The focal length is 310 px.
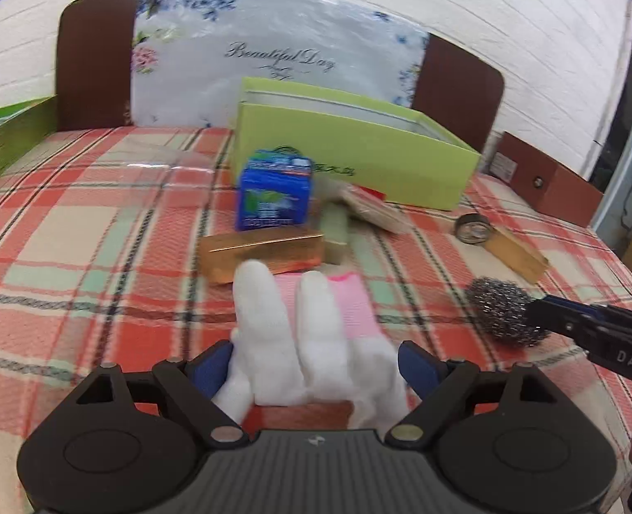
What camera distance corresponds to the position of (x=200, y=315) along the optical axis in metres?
0.17

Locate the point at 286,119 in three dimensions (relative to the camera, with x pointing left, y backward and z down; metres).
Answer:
(0.026, -0.251, -0.122)

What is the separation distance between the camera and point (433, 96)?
479 mm

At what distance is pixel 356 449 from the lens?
0.05 metres

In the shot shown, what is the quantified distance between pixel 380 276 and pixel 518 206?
0.42 meters

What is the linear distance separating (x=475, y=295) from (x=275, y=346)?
6.21 inches

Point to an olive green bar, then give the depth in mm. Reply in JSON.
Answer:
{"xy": [335, 234], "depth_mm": 226}

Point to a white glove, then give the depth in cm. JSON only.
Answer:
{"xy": [303, 345], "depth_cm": 13.8}

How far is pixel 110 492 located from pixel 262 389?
94 millimetres

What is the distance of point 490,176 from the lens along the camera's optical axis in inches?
23.22

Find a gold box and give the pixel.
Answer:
(262, 255)

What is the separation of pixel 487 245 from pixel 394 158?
0.15 metres

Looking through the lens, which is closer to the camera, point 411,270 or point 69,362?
point 69,362

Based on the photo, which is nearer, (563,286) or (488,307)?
(488,307)

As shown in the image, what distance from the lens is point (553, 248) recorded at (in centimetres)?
39.0

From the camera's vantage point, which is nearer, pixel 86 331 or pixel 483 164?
pixel 86 331

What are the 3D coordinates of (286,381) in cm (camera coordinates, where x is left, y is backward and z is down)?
(1.3, -12.7, 5.5)

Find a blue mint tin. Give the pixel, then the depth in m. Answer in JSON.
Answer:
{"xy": [275, 195], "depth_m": 0.217}

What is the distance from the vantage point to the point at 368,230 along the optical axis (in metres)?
0.28

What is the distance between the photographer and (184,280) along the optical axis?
188 mm

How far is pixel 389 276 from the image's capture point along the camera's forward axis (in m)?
0.23
